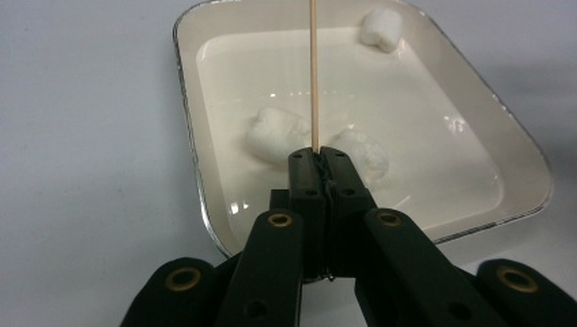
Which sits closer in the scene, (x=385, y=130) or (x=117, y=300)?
(x=117, y=300)

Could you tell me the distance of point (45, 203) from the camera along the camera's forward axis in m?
0.109

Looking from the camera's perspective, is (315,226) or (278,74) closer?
(315,226)

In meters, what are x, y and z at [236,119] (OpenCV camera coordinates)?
(-0.024, -0.021, 0.139)

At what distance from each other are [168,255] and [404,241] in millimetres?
83

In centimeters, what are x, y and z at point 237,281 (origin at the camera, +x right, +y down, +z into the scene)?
(-0.9, 2.1, 5.1)

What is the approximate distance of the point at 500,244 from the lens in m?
0.128

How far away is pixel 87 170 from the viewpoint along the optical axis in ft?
0.387

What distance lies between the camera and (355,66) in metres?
0.171

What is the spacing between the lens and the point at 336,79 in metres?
0.163

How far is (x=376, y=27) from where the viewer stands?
6.78 inches

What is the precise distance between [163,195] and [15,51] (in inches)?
4.40

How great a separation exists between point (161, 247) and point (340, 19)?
0.163m

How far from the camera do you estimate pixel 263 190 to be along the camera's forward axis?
0.401ft

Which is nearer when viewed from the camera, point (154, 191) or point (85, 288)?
point (85, 288)

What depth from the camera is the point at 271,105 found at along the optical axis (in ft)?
0.482

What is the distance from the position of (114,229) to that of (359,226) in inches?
3.53
